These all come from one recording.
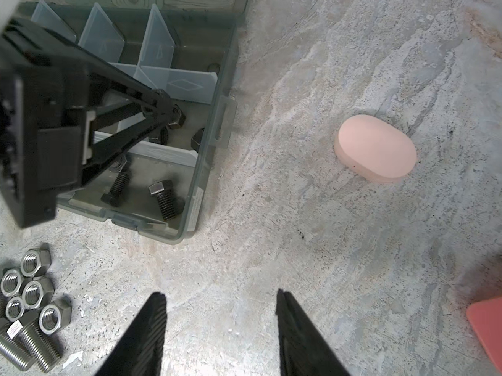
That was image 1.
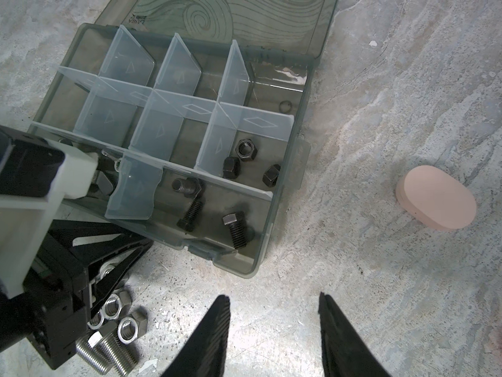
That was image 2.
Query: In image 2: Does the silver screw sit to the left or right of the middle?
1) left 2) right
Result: 1) left
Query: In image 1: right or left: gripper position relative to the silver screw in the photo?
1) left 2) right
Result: 2) right
